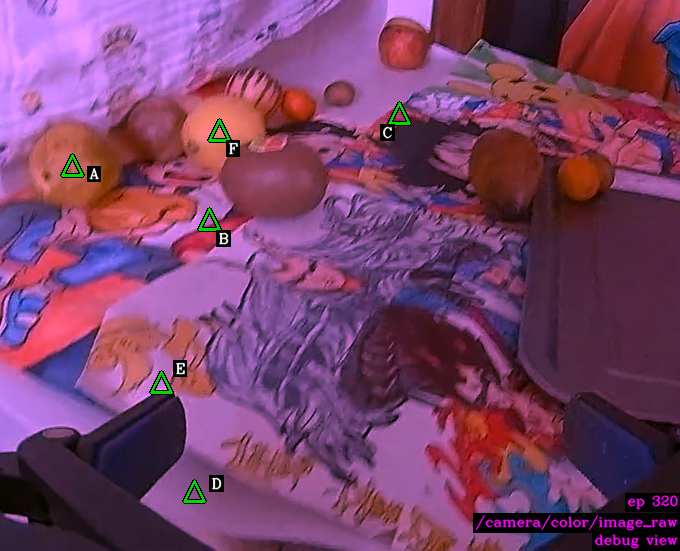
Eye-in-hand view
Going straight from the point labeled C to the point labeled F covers 21.4 centimeters.
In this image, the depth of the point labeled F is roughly 37.7 centimeters.
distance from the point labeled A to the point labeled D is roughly 21.6 centimeters
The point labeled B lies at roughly 34.8 centimeters from the camera.
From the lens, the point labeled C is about 53.4 centimeters away.
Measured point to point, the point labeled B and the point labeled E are 16.0 centimeters apart.
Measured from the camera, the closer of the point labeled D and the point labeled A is the point labeled D.
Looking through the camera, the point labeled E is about 20.6 centimeters away.
